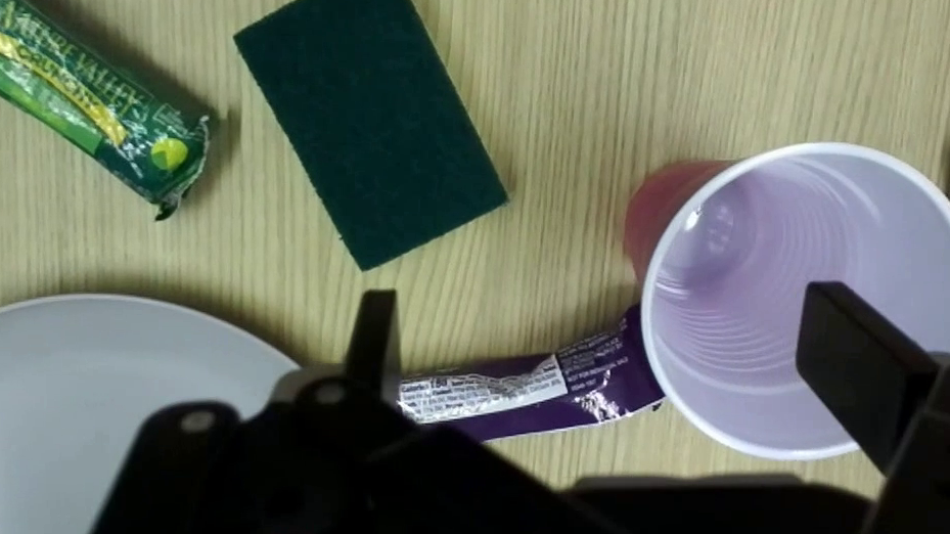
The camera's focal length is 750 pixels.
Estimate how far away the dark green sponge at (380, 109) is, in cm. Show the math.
Real size ≈ 6.8 cm
Opposite edges: (296, 152), (447, 76)
Size in the image = √((447 − 296)² + (152 − 76)²) = 169 px
Distance from the camera = focal length × real size ÷ size in the image = 750 × 6.8 ÷ 169 = 30.2 cm
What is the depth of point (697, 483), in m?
0.10
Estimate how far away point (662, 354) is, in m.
0.23
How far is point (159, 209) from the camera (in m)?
0.33
